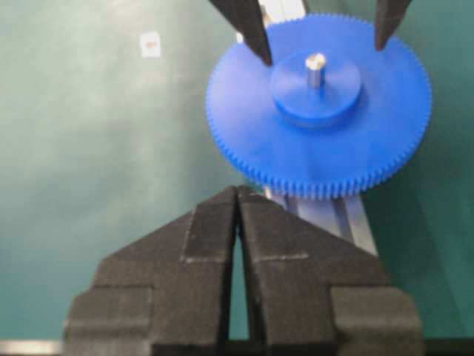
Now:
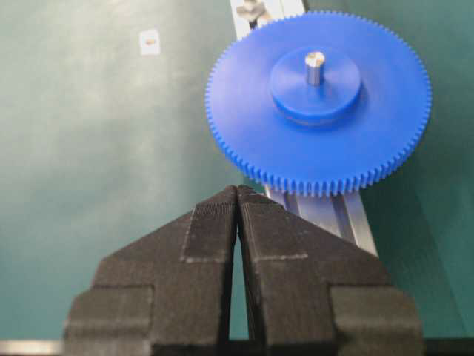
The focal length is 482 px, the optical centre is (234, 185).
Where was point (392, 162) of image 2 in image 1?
[392, 165]
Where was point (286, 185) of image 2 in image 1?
[287, 187]
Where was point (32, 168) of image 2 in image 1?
[32, 170]
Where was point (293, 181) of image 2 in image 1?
[293, 183]
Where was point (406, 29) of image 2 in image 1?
[406, 32]
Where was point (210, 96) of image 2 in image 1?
[211, 99]
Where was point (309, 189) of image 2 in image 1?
[309, 191]
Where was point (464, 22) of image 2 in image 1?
[463, 26]
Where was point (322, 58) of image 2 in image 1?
[323, 61]
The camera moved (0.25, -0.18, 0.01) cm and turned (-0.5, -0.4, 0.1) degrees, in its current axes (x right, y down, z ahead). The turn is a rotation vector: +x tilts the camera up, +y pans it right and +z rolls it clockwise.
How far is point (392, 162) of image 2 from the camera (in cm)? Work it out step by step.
In image 1: (392, 165)
Lens distortion: small
With the camera's turn undone = (392, 165) rotated by (0.5, 0.4, -0.1) degrees = (396, 160)
Parallax in x = 396 - 392 = 4 px, too small to triangulate
Depth by eye: about 28.1 cm
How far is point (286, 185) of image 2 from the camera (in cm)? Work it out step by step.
In image 1: (287, 187)
Lens distortion: small
With the camera's turn undone = (287, 187) rotated by (0.5, 0.4, -0.1) degrees = (290, 183)
Parallax in x = 290 - 286 = 4 px, too small to triangulate
Depth by eye: about 28.9 cm
